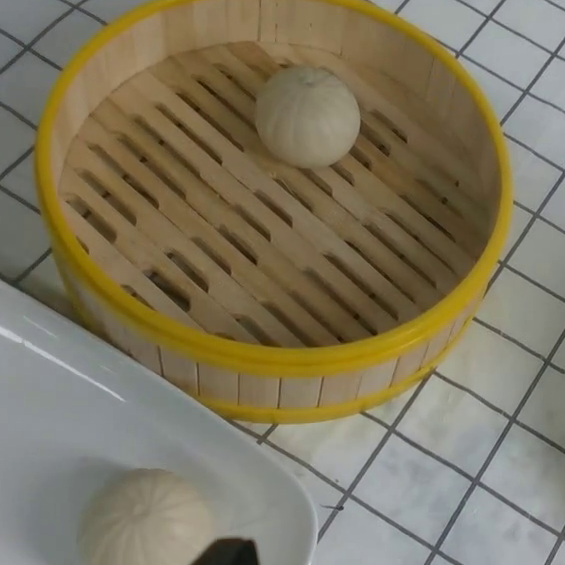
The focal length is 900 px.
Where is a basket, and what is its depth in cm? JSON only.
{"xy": [278, 279], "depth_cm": 43.9}
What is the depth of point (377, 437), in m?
0.436
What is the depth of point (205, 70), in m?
0.487
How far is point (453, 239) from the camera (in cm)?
46.6
